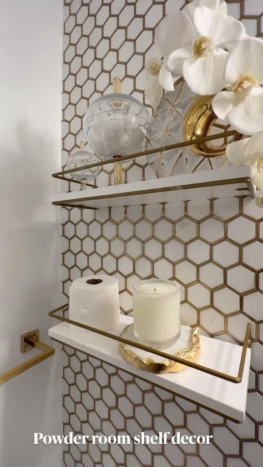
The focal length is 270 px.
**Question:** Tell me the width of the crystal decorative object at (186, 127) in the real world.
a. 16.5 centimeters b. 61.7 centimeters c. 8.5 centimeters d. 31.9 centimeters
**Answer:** a

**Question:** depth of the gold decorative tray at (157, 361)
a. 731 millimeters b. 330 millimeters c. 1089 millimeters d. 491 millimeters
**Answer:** d

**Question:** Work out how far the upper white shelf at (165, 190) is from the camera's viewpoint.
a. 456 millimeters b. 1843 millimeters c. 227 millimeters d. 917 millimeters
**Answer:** a

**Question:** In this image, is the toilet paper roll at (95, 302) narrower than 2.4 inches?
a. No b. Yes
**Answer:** a

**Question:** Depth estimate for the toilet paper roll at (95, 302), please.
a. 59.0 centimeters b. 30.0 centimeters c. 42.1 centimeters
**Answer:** a

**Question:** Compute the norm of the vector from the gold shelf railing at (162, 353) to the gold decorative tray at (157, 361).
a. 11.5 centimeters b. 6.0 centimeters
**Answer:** b

